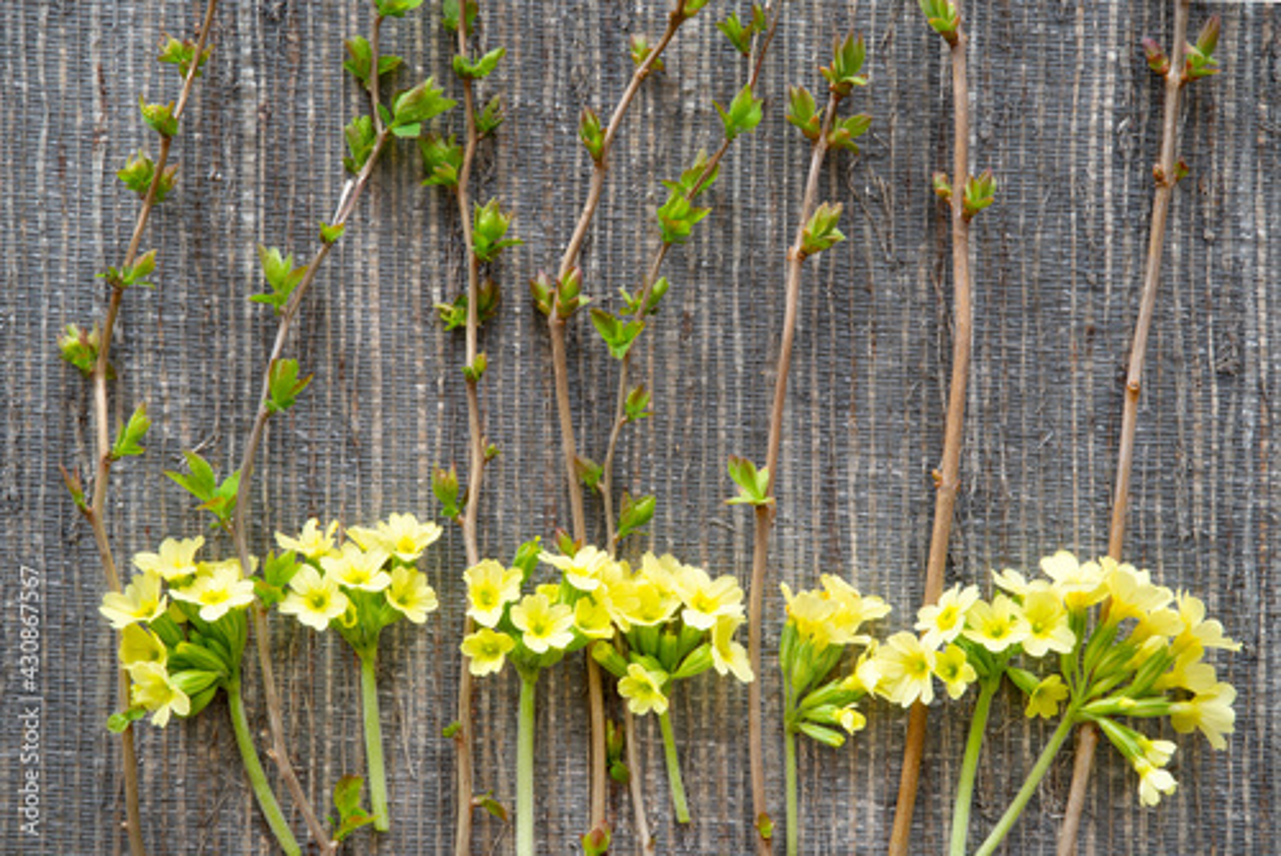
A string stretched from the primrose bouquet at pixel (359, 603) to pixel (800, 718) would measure 0.139 meters.
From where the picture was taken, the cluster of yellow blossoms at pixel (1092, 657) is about 0.407 meters away.
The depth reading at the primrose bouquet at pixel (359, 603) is 0.398 meters.
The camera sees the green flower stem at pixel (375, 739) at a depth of 0.404 meters.
